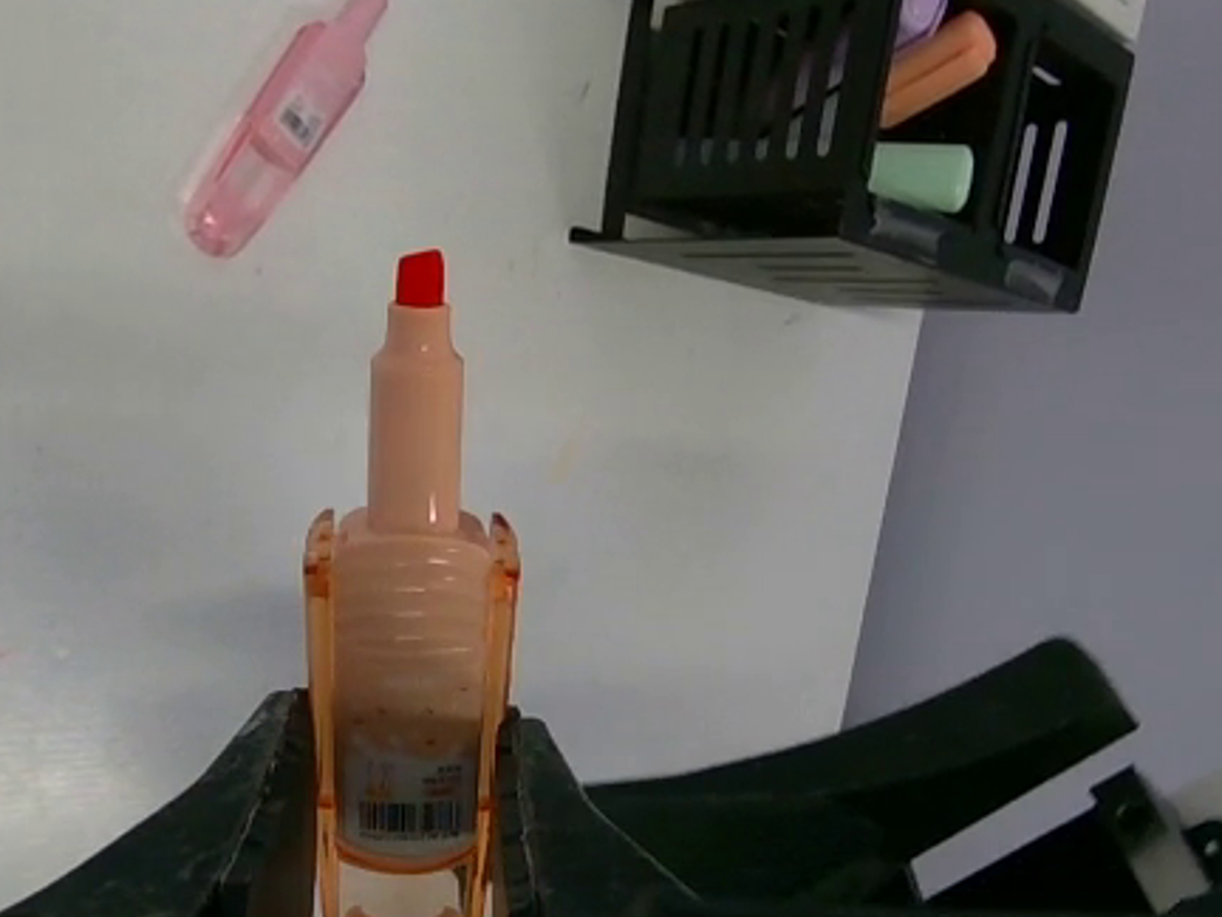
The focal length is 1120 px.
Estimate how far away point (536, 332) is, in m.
0.46
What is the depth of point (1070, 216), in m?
0.47
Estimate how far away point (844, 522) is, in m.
0.64
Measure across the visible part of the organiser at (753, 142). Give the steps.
Real span ≈ 20.9 cm
Opposite edges: (625, 76), (1115, 140)
Span in pixels = √((1115 − 625)² + (140 − 76)²) = 494 px
